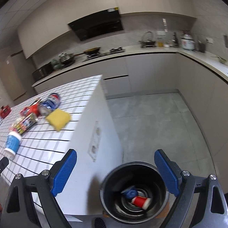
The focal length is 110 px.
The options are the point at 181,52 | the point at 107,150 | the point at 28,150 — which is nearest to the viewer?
the point at 28,150

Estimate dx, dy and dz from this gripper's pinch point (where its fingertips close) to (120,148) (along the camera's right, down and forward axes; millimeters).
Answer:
(63, 290, 886)

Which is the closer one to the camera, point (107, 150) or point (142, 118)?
point (107, 150)

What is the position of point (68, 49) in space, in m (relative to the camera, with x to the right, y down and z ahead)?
(-0.970, -1.385, 1.854)

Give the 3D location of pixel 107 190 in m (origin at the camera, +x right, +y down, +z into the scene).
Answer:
(-0.025, 0.286, 0.331)

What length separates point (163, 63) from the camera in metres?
1.40

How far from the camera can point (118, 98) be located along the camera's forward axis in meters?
1.94

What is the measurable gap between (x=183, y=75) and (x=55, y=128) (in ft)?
5.47

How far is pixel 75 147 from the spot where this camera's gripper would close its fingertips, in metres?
0.21

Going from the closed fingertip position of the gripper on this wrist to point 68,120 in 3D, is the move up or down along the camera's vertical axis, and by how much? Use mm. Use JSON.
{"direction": "up", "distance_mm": 27}

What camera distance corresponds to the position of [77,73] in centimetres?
167.1

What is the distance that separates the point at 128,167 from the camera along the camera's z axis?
1.197ft

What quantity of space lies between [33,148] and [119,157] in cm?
80.8

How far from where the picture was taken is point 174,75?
149.0 cm

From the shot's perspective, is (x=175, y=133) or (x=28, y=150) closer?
(x=28, y=150)

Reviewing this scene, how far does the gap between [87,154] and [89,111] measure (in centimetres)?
16.7

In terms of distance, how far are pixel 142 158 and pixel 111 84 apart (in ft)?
4.16

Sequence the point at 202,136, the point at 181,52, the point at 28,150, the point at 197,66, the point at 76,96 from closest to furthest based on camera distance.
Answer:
the point at 28,150, the point at 76,96, the point at 197,66, the point at 202,136, the point at 181,52

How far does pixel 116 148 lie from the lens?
2.817ft

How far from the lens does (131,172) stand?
39.3cm

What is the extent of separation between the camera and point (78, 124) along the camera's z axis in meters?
0.32

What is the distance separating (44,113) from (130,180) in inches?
19.04

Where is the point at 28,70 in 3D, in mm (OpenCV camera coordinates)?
(-2033, -1072, 1820)

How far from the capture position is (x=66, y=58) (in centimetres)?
172.2

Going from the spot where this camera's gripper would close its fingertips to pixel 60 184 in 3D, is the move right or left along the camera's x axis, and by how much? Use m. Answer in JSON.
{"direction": "left", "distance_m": 0.044}

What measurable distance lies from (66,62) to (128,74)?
1202 mm
